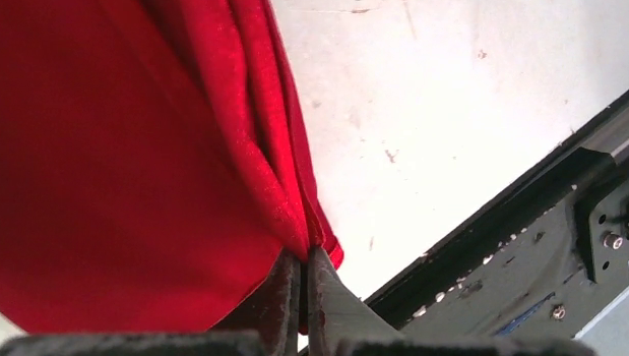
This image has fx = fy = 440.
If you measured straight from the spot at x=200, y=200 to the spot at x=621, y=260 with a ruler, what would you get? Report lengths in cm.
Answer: 27.4 centimetres.
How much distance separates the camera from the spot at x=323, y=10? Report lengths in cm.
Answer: 15.1 centimetres.
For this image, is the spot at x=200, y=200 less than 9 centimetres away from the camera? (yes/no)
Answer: No.
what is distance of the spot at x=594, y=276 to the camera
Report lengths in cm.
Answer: 27.2 centimetres.
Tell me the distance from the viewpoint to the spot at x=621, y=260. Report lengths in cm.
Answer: 27.8 centimetres.
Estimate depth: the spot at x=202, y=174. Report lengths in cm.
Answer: 14.9 centimetres.
